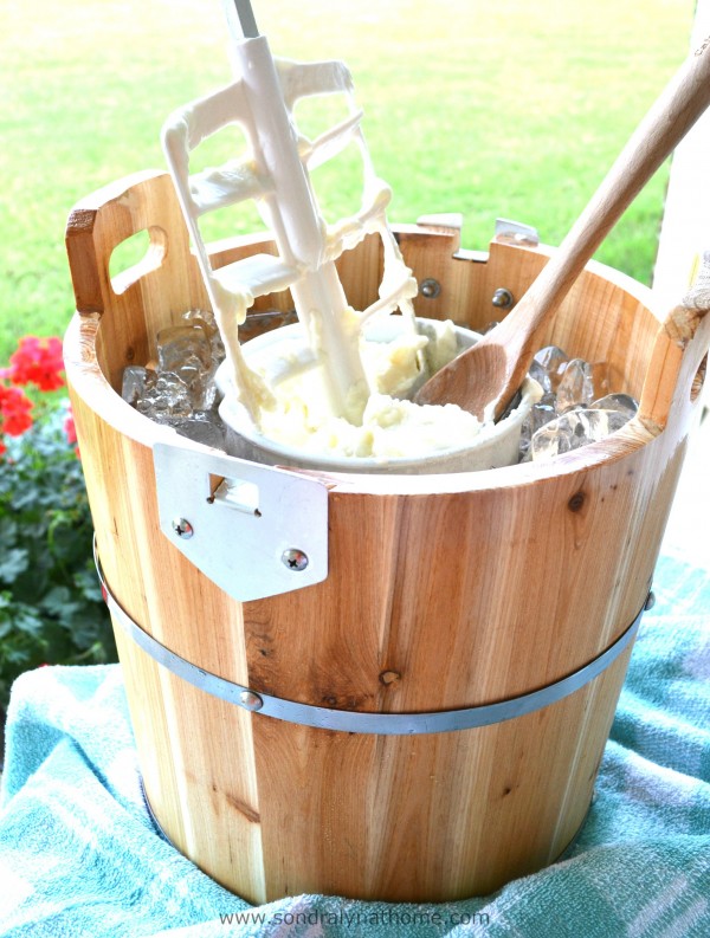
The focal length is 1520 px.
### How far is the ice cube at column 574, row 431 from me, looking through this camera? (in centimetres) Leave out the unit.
69.5

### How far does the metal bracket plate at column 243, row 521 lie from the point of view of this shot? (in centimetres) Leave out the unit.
61.2

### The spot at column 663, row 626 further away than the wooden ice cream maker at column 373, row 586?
yep

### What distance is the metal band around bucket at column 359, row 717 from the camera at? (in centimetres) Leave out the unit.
65.2

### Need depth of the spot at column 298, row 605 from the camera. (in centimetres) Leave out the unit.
62.4

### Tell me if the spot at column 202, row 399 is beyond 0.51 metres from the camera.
yep

